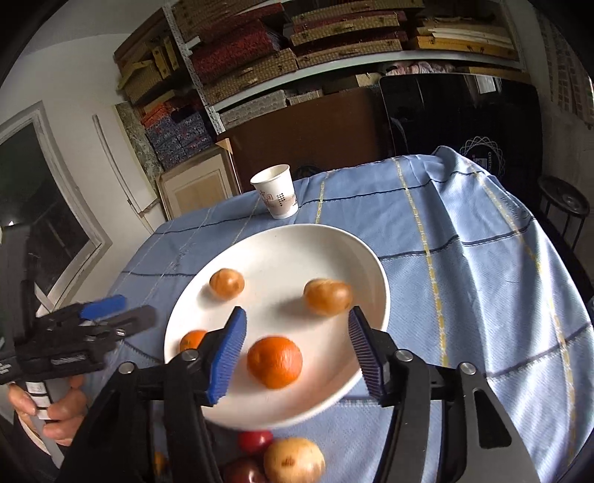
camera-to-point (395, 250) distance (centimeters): 26.7
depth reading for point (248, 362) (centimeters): 17.0
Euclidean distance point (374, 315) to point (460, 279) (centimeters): 10.3
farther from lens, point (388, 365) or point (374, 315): point (374, 315)
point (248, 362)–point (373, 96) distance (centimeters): 116.1
